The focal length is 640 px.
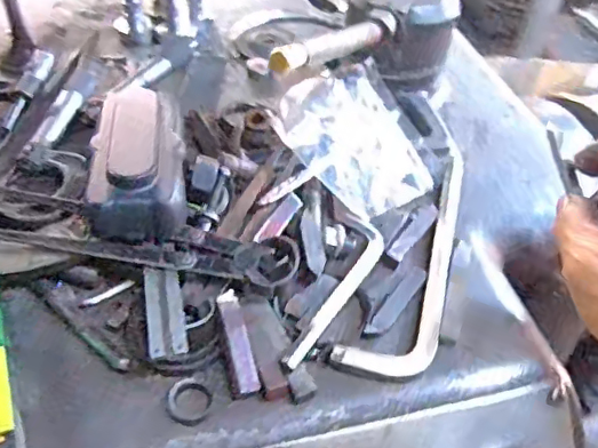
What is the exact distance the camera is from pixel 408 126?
1.410 feet

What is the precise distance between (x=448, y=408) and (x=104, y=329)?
171 mm

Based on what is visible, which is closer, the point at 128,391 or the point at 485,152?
the point at 128,391

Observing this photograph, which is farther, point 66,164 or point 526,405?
point 66,164

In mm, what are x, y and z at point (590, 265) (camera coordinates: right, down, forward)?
(136, 19, 299)

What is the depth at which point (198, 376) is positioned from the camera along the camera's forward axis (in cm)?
29.8

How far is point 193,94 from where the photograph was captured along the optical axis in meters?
0.445

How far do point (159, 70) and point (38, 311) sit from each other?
0.193 meters

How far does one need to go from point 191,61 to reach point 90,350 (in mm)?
240

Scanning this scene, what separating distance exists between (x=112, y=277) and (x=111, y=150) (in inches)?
2.57

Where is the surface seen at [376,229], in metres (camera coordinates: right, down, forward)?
(0.044, 0.003, 0.361)

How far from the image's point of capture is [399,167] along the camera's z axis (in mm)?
406

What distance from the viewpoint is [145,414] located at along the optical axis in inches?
11.28

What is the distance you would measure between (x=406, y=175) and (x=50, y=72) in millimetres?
248

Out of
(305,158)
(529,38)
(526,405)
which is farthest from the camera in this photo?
(529,38)

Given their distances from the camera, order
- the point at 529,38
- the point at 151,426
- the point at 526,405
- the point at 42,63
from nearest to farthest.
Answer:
the point at 151,426, the point at 526,405, the point at 42,63, the point at 529,38

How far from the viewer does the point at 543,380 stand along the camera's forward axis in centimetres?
32.1

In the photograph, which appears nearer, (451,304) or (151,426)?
(151,426)

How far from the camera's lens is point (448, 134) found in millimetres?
439

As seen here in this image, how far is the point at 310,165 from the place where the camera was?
38.7 centimetres

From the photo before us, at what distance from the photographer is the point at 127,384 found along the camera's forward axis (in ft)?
0.971

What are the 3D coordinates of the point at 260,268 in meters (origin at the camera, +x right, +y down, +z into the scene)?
(-0.019, 0.022, 0.317)

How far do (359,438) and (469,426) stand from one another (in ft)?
0.183
